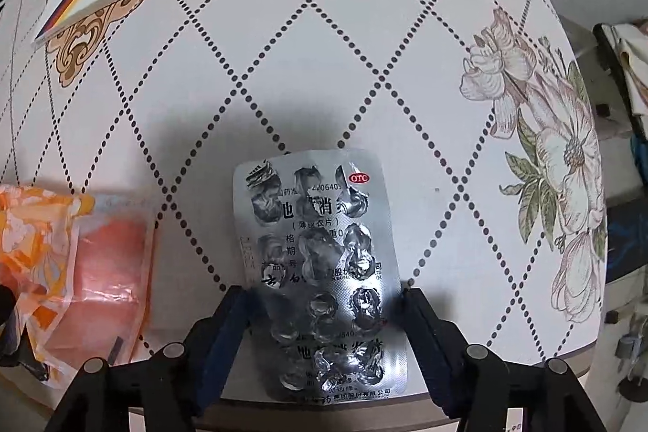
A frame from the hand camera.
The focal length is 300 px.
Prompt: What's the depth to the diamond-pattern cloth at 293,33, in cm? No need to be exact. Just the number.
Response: 12

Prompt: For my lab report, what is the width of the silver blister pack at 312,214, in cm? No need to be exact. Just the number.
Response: 6

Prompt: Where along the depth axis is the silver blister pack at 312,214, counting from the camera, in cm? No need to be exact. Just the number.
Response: 11

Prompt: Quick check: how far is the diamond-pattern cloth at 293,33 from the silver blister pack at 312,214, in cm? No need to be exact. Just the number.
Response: 8

